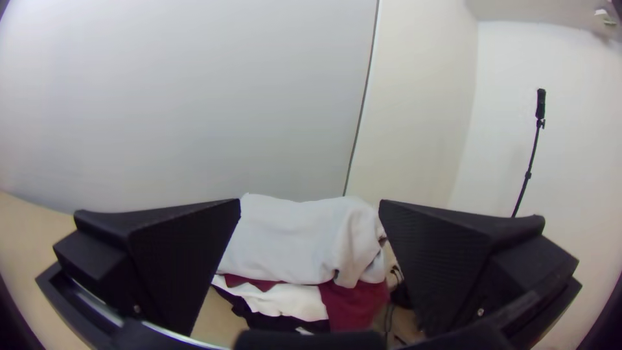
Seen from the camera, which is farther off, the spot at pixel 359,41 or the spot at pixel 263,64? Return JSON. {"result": "spot at pixel 359,41"}
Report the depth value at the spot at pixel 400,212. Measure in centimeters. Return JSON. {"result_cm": 8.5}
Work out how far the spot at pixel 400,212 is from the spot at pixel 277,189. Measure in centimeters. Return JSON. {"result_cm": 63.2}
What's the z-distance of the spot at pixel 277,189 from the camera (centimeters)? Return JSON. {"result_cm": 69.2}
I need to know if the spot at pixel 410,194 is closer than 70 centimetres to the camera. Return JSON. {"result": false}
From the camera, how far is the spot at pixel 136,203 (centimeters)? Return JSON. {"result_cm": 48.2}
